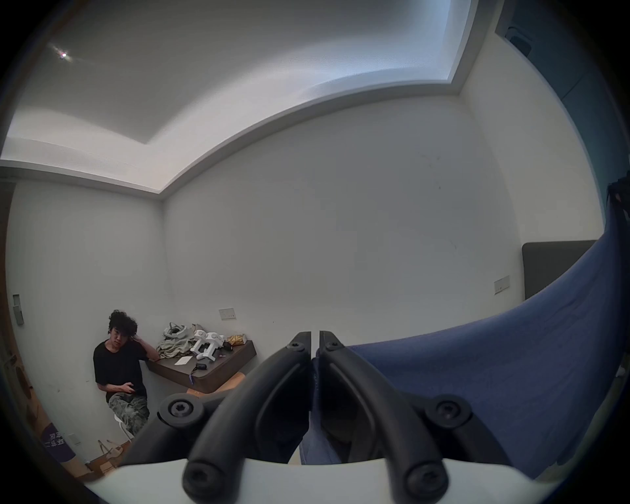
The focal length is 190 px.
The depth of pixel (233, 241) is one hundred forty-one centimetres.
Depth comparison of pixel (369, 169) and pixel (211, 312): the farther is pixel (211, 312).
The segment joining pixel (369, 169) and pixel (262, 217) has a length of eighty-four centimetres.
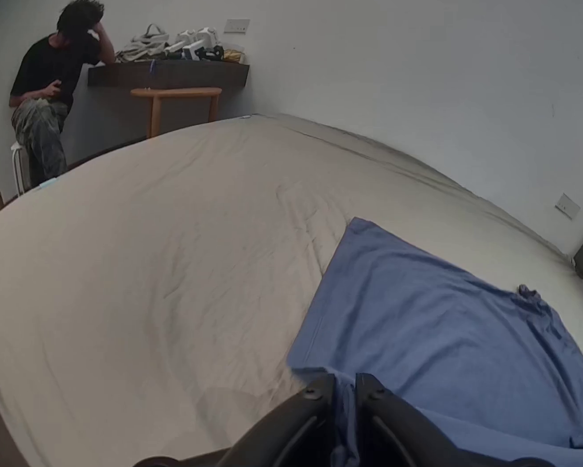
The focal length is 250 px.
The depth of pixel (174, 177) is fifty-three centimetres.
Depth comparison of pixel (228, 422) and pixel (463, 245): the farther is pixel (463, 245).
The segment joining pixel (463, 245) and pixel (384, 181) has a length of thirty-three centimetres.
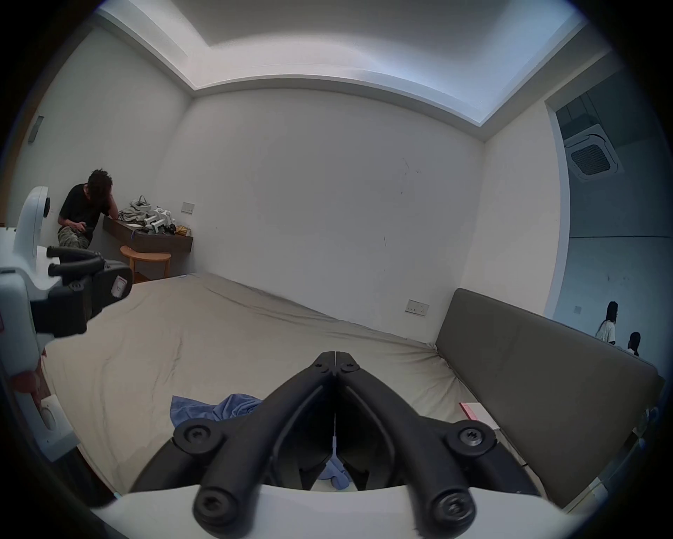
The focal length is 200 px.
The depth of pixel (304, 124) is one hundred thirty-six centimetres.
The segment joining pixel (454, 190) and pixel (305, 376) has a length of one hundred seventy centimetres.
